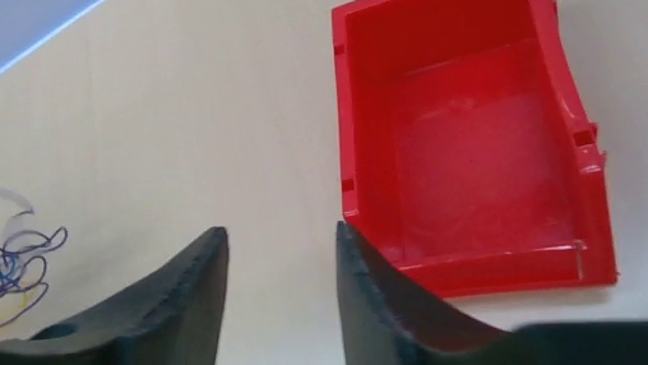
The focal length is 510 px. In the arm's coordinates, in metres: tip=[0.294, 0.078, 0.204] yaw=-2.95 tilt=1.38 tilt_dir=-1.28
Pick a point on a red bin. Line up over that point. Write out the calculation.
Red bin: pixel (487, 269)
Where the gripper would land: (439, 334)
Offset right in the picture ≈ 0.038 m
Offset up in the picture ≈ 0.022 m
Picture right, in the arm's axes = (cos(yaw), sin(yaw)) = (cos(-2.95), sin(-2.95)) = (-0.982, -0.190)
Picture up, in the arm's axes = (-sin(yaw), cos(yaw)) = (0.190, -0.982)
Move = offset right · picture right + offset up · picture up = 0.038 · (-0.982, -0.190) + 0.022 · (0.190, -0.982) = (-0.033, -0.029) m
New position = tip + move = (0.294, 0.078) + (-0.033, -0.029) = (0.261, 0.049) m
Length of the move = √((-0.033)² + (-0.029)²) = 0.044 m
Lined up to begin with (within 0.02 m)? 0.044 ≥ 0.02, so no
